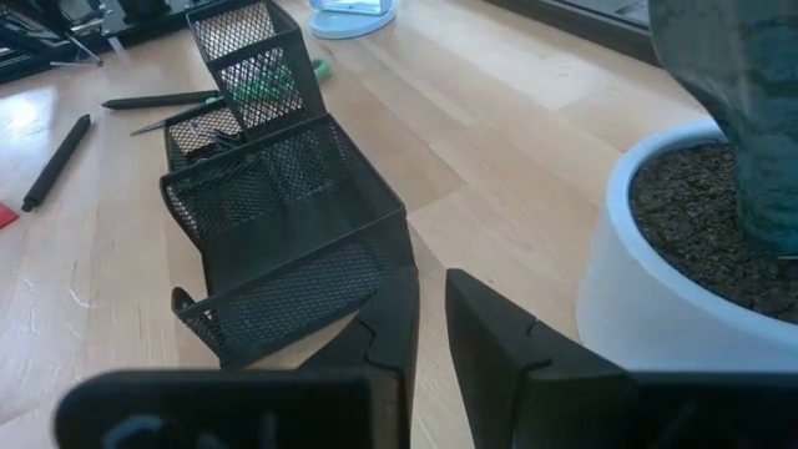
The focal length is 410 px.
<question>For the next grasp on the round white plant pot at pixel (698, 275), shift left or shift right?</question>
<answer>right</answer>
